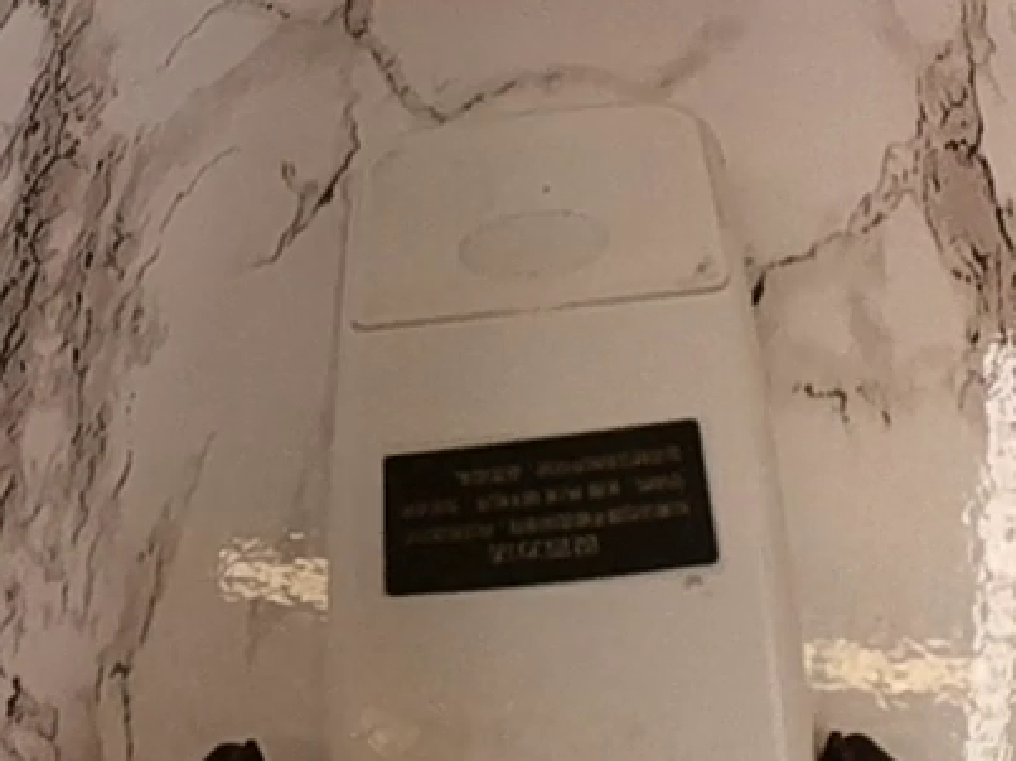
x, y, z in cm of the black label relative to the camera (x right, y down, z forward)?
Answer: (0.7, 1.7, 9.2)
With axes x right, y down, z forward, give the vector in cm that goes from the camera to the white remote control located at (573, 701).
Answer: (0.4, 3.7, 8.4)
